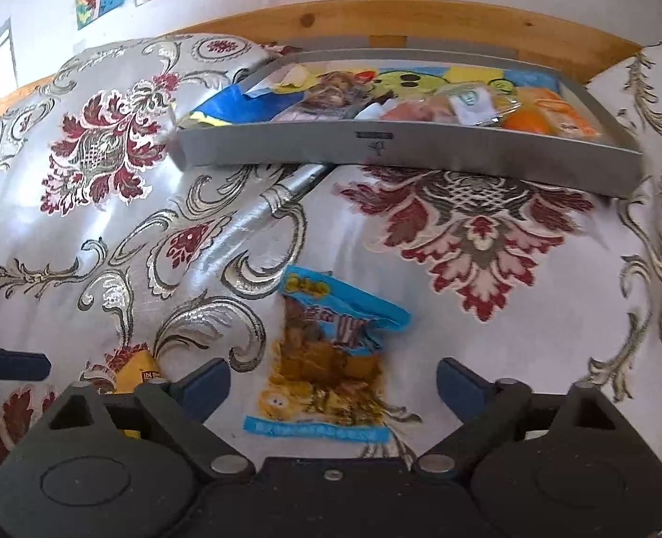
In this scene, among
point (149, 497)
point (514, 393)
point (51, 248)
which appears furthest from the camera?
point (51, 248)

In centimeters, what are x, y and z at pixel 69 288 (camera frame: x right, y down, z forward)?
(-19.9, 1.3, 21.5)

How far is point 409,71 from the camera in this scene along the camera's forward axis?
37.2 cm

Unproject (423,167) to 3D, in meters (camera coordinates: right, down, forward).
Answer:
(0.060, -0.066, 0.217)

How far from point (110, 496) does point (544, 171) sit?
0.242 metres

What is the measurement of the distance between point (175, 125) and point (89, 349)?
0.219 metres

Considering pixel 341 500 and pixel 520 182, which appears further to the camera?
pixel 520 182

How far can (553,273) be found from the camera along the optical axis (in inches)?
5.88

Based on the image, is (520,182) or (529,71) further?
(529,71)

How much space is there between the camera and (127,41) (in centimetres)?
34.4

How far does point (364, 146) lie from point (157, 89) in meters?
0.253

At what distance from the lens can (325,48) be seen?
40.1 centimetres

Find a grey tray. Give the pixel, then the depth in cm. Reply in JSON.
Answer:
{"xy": [424, 147], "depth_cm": 20.5}

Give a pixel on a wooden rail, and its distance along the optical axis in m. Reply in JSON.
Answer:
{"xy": [424, 22], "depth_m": 0.342}

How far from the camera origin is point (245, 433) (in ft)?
0.502

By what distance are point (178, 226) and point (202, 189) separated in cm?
3.8

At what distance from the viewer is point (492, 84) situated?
0.330 meters

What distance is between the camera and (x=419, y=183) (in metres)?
0.208

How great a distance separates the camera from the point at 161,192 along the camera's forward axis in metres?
0.281
